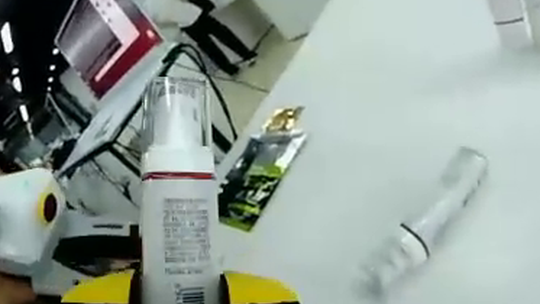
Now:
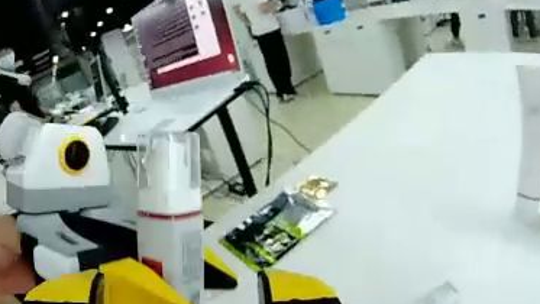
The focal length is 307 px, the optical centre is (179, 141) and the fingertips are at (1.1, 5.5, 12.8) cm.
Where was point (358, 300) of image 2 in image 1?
[363, 214]
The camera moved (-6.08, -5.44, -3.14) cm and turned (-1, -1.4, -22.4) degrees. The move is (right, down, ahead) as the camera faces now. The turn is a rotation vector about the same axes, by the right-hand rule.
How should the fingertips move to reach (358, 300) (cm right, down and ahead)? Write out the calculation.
In image 1: (363, 214)
Lens distortion: too large to triangulate
Depth ≈ 25.7 cm
Right of the camera ≈ 19.3 cm
Down from the camera ≈ 17.2 cm
From the fingertips = (right, down, depth) − fingertips = (19.3, 17.2, 25.7) − (1.1, 5.5, 12.8) = (18.2, 11.7, 12.9) cm
Between the fingers? no
